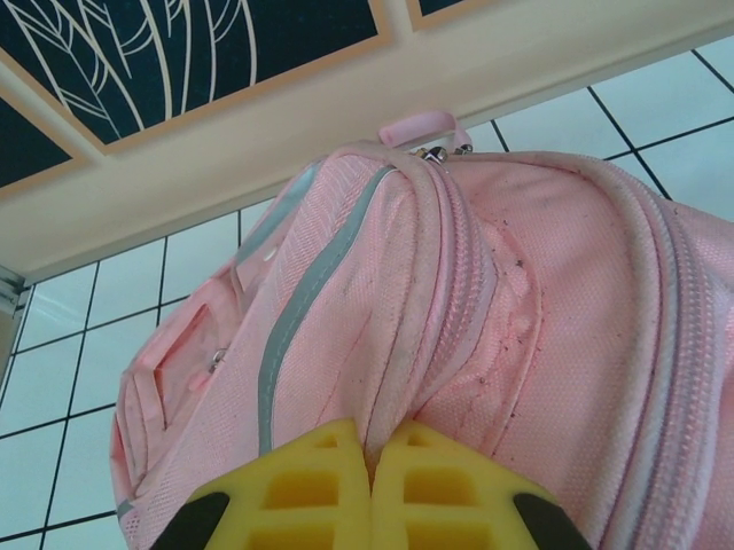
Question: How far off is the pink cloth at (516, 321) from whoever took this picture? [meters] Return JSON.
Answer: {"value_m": 0.11}

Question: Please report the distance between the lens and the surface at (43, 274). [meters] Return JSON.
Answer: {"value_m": 0.59}

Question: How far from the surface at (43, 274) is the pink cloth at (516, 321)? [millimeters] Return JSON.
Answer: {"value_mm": 669}

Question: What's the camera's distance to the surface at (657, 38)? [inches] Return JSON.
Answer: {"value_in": 18}

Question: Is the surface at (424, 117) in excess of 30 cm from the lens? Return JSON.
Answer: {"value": true}

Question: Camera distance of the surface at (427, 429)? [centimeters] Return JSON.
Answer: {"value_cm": 9}

